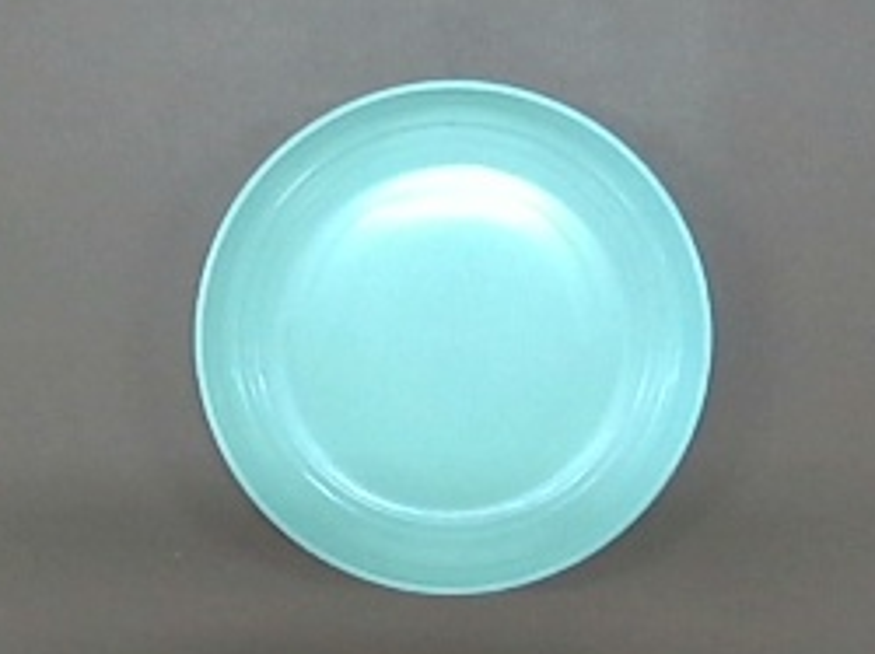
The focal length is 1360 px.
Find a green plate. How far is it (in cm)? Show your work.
Position in the image: (456, 295)
Opposite edges: (197, 337), (708, 337)
Size in pixels = 708 - 197 = 511 px
Physical size ~ 19.7 cm
Depth = focal length * physical size / size in pixels = 1360 * 19.7 / 511 = 52.4 cm
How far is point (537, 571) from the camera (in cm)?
52.9
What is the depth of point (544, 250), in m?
0.537
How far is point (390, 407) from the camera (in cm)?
54.2
